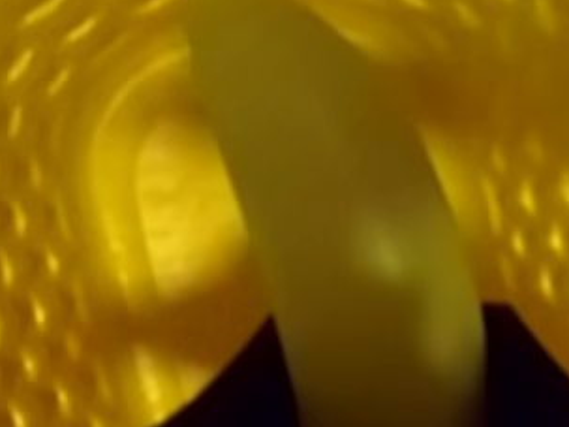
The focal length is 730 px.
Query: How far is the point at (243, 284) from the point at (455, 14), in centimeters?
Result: Around 11.2cm, point to point.
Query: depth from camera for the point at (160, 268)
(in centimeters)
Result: About 24.8cm.
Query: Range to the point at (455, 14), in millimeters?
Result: It's about 214mm away.
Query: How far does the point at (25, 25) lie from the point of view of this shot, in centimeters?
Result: Looks like 19.1cm.
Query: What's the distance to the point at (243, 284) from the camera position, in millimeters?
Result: Estimated at 245mm.
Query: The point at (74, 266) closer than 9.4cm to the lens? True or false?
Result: False
